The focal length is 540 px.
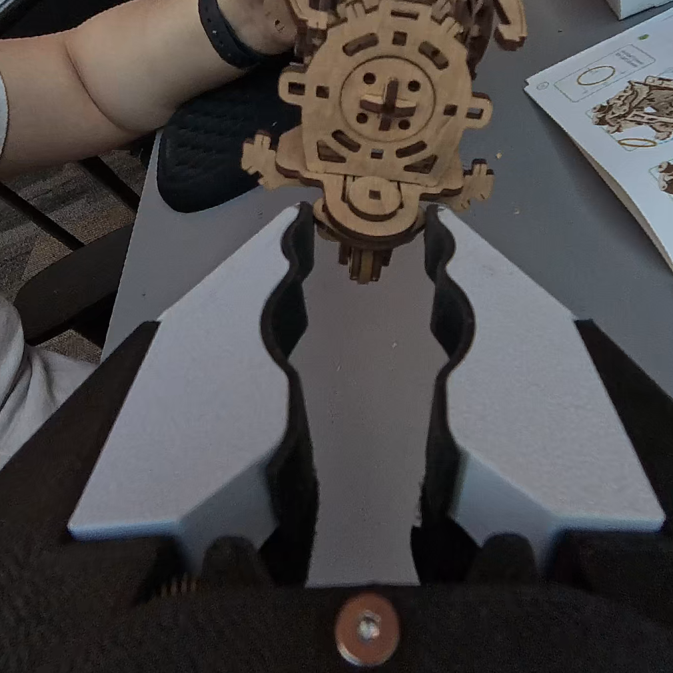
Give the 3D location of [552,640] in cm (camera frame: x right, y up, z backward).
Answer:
(2.0, -2.7, -5.3)

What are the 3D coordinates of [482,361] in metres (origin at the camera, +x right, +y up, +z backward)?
(0.024, -0.003, -0.085)

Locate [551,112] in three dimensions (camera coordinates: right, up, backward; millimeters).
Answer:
(113, 118, -257)

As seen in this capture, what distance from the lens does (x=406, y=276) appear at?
0.26m

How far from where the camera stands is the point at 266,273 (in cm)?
10.7

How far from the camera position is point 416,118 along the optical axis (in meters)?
0.13

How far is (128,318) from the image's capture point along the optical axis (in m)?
0.34

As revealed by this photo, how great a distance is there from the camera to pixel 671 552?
0.06m

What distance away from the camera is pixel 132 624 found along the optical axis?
57 mm

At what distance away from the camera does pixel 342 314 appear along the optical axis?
27.1 cm

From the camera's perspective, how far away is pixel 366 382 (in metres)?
0.25

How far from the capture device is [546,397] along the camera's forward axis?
0.08 meters
